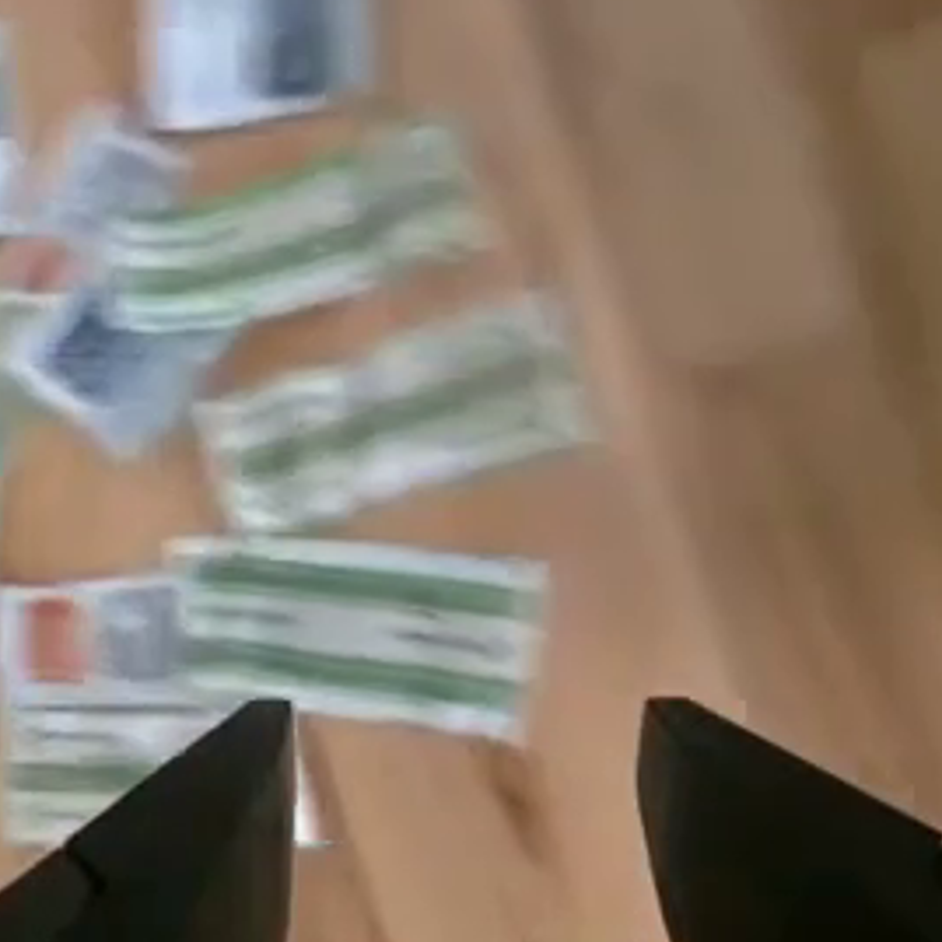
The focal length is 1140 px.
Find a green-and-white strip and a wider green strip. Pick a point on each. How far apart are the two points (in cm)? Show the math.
Green-and-white strip: at (372, 632), depth ≈ 25.3 cm
Wider green strip: at (428, 684), depth ≈ 24.9 cm
Difference across the image ≈ 1.7 cm
Depth difference = 25.3 - 24.9 = 0.4 cm
Distance = sqrt(difference across the image^2 + depth difference^2) = sqrt(1.7^2 + 0.4^2) = 1.7 cm
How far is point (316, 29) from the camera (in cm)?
25.6
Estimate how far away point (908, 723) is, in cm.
21.8
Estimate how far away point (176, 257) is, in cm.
26.5
